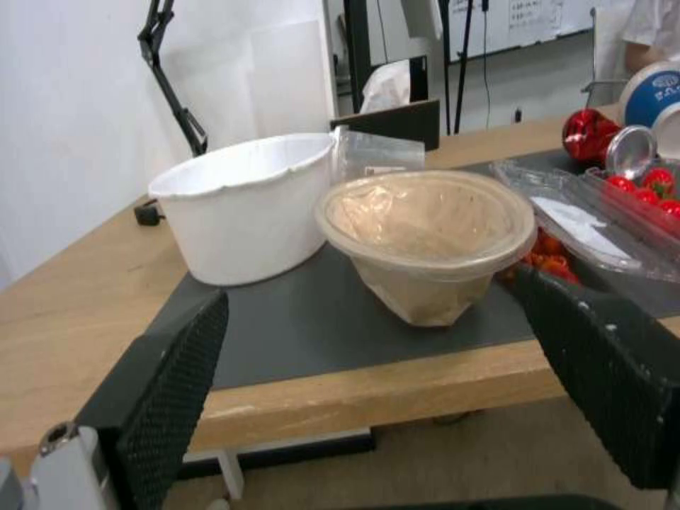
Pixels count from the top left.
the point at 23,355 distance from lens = 355 mm.
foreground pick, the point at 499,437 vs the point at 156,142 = The point at 156,142.
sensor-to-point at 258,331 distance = 319 mm.
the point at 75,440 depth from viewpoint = 62 mm.
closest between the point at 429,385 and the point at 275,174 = The point at 429,385.
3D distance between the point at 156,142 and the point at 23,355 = 564 mm.
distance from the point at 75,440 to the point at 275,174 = 295 mm.
